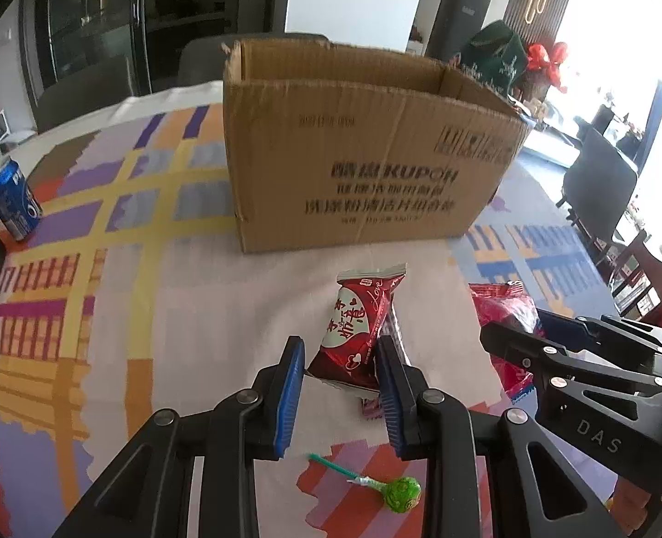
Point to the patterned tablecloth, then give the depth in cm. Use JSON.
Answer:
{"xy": [159, 305], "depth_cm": 20.1}

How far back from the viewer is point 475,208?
0.799ft

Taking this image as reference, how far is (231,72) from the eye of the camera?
0.437ft

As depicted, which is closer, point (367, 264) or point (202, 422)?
point (202, 422)

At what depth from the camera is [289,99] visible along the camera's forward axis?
13.1 cm

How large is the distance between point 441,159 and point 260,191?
132mm

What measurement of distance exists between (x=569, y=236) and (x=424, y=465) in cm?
42.5

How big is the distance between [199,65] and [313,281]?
2.026ft

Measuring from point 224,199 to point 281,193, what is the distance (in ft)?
0.393

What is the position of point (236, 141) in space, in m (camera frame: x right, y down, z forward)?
(-0.055, -0.074, 0.146)

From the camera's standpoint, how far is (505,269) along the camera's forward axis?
27.4 cm

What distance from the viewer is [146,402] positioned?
0.156 m

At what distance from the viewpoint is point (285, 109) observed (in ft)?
0.445

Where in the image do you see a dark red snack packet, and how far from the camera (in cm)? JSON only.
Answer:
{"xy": [361, 318], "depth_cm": 11.7}

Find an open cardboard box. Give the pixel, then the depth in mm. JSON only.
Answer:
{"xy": [366, 157], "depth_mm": 176}

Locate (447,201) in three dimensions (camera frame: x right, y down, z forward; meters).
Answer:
(0.101, -0.059, 0.228)

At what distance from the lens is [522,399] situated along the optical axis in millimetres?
189

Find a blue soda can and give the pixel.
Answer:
(12, 199)

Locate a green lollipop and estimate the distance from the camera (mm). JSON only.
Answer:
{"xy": [402, 493], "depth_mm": 128}

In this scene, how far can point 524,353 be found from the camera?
0.354ft

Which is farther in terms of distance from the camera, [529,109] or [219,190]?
[529,109]

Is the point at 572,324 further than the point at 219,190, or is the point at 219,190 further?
the point at 219,190
